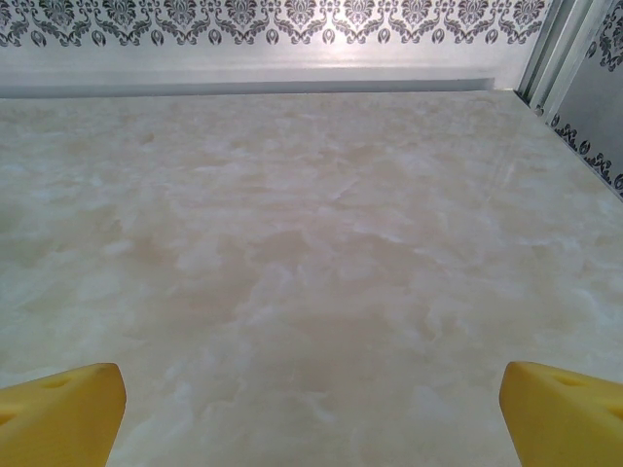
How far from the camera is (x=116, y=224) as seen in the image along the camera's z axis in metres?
0.255

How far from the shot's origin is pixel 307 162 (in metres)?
0.309

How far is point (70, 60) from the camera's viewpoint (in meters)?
0.401

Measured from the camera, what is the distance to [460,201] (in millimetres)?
277

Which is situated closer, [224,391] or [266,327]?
[224,391]

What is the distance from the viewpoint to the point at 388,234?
25.2 centimetres

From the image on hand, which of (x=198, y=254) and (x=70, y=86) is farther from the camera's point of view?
(x=70, y=86)

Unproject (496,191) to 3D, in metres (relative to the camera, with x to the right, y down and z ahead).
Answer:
(0.139, -0.035, 0.287)

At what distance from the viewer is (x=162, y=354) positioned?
0.625 feet

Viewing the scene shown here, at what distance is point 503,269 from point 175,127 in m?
0.291

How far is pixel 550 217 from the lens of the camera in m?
0.267

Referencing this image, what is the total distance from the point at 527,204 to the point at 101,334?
287mm

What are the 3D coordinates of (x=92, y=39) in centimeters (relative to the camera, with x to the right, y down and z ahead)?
(-22.5, -20.4, 39.0)

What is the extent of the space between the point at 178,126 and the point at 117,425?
0.303 meters

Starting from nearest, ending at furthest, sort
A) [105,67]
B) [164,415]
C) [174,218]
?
1. [164,415]
2. [174,218]
3. [105,67]

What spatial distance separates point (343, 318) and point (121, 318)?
119 mm

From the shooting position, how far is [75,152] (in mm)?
316

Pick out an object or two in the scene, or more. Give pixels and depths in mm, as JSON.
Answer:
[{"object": "back wall", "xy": [292, 58], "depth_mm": 415}]
